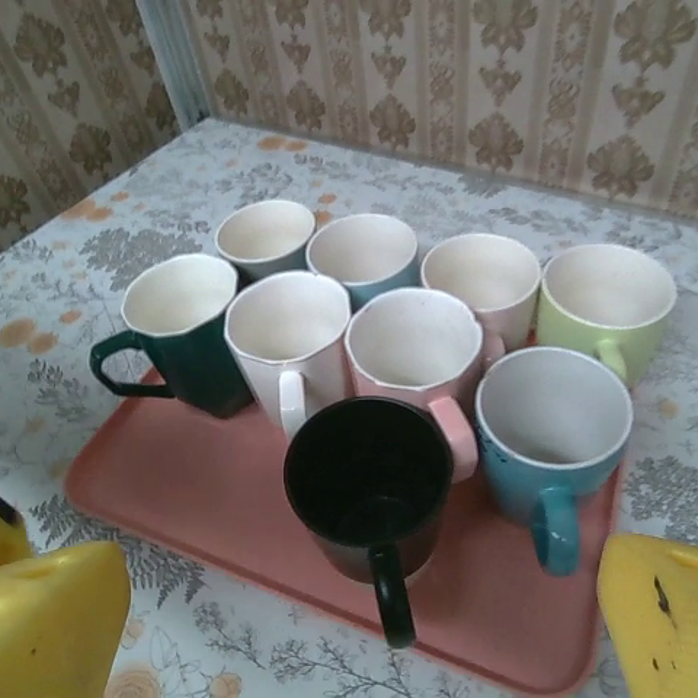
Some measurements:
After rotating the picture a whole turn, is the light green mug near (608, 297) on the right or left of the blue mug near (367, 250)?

Right.

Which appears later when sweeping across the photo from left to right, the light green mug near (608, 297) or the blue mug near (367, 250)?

The light green mug.

